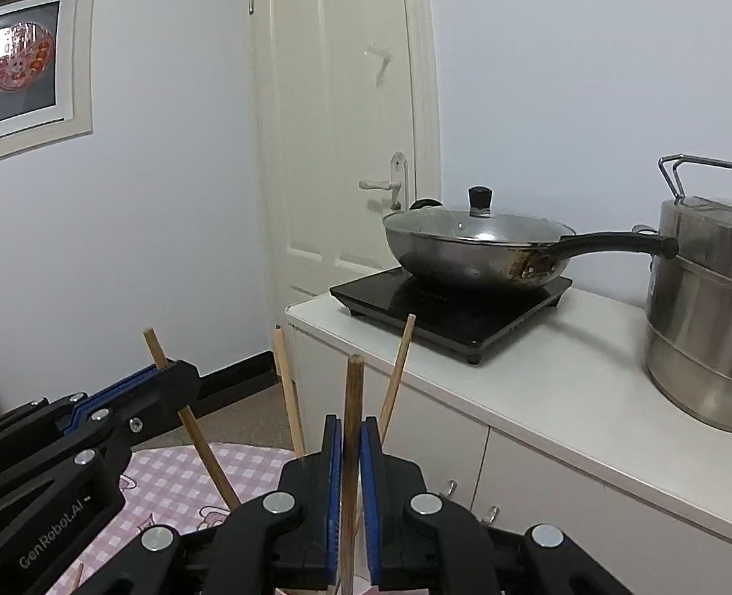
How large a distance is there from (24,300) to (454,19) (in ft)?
5.488

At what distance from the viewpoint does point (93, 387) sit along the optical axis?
1332 mm

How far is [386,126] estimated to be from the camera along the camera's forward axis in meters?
1.002

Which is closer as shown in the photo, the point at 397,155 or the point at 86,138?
the point at 397,155

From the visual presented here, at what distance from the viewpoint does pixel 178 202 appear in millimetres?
1429

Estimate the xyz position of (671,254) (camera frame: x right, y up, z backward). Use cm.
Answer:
(29.2, 4.9, -28.9)

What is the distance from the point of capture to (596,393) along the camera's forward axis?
0.395m

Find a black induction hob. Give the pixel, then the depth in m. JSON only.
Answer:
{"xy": [450, 305], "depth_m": 0.548}

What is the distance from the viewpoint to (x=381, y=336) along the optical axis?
553 millimetres

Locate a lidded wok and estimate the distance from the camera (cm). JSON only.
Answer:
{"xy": [476, 248], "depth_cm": 49.0}

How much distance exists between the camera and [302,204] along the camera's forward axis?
1.401 metres

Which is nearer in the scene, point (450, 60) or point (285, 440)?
point (450, 60)

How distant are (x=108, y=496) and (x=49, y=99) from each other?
1702 mm

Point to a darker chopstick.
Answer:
[353,387]

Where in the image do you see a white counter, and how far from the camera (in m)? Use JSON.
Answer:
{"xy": [570, 413], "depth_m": 0.365}

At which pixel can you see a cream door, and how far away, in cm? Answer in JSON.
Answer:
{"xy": [343, 109], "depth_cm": 110.6}

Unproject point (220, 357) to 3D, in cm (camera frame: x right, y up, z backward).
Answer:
(-67.5, -27.4, -171.8)

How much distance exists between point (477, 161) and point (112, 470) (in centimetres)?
89.9

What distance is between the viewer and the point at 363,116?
1.054 metres

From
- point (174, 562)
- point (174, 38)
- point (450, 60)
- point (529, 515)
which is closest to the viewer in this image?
point (174, 562)

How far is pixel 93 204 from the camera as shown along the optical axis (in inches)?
47.15

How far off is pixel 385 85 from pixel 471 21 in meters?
0.311
